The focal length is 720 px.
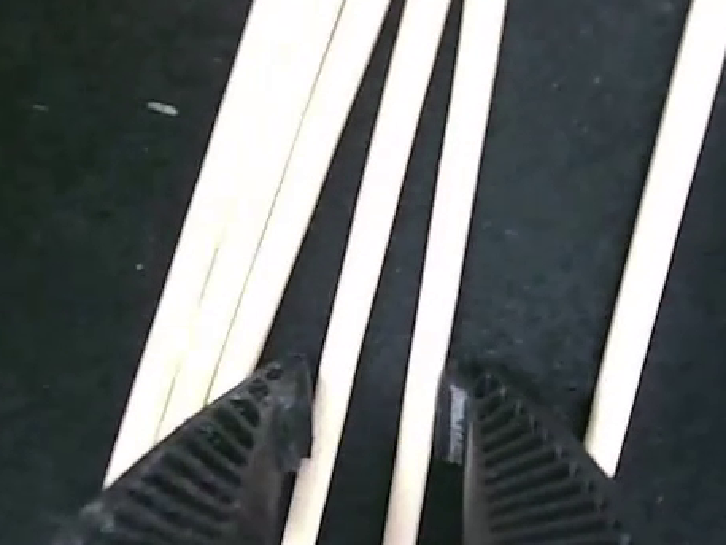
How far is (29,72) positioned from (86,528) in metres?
0.069

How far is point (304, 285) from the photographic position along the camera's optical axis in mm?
125

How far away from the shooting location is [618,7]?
0.365ft

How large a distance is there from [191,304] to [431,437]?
0.162ft

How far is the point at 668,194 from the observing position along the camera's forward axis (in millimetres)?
118

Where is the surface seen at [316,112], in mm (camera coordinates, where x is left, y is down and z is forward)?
(7, -26, 115)

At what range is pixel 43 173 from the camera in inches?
4.61

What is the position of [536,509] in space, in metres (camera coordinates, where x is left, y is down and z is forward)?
(-0.022, 0.031, 0.093)

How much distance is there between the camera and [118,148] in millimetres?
116

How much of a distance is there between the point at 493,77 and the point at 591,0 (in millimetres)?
18

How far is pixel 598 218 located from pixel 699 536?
66 mm

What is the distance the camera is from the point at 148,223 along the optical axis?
0.393 feet

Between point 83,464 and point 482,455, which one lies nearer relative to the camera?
point 482,455

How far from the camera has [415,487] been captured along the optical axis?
0.134 metres

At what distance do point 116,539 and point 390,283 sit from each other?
58mm

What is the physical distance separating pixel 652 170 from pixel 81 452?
0.363ft

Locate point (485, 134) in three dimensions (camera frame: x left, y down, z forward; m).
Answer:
(-0.020, -0.022, 0.116)

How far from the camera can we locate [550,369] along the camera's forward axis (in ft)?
0.419

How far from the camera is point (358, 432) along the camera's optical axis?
131mm
